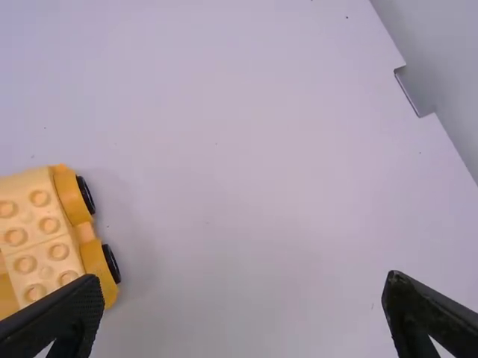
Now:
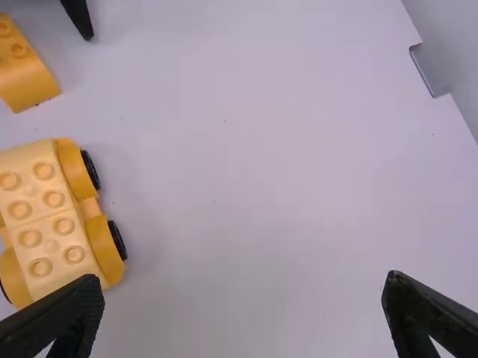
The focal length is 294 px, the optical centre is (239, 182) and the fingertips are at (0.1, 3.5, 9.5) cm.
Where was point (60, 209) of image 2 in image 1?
[55, 235]
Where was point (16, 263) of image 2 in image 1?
[10, 290]
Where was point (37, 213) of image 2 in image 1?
[33, 240]
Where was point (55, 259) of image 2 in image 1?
[49, 285]
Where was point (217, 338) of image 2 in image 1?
out of view
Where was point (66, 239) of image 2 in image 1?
[60, 264]
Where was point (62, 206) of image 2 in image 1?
[57, 232]
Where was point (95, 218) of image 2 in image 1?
[89, 242]
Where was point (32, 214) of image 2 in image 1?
[28, 240]
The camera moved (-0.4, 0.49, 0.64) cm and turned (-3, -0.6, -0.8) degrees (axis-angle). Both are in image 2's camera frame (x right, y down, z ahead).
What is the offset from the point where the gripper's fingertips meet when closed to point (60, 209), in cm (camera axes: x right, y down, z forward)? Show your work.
In image 1: (55, 235)
Lens distortion: small
Without the rotation = (55, 235) rotated by (3, 0.6, 0.8) degrees = (60, 216)
Disparity in y = 216 - 209 = 7 px, too small to triangulate
Depth by eye ≈ 15.5 cm
Right of the camera ≈ -9.6 cm
Down from the camera ≈ 1.4 cm
From the fingertips = (right, down, depth) - fingertips = (-9.6, 1.4, 15.5) - (0.1, 3.5, 9.5) = (-9.7, -2.1, 6.0) cm
Would the fingertips close on that exact spot? no
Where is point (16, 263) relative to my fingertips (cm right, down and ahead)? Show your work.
In image 1: (10, 290)
Lens distortion: small
Without the rotation = (10, 290) rotated by (3, 0.6, 0.8) degrees = (17, 269)
Disparity in y = 269 - 263 = 6 px, too small to triangulate
Depth by eye ≈ 14.8 cm
Right of the camera ≈ -11.4 cm
Down from the camera ≈ 4.2 cm
From the fingertips = (right, down, depth) - fingertips = (-11.4, 4.2, 14.8) - (0.1, 3.5, 9.5) = (-11.5, 0.7, 5.3) cm
Would the fingertips close on that exact spot? no
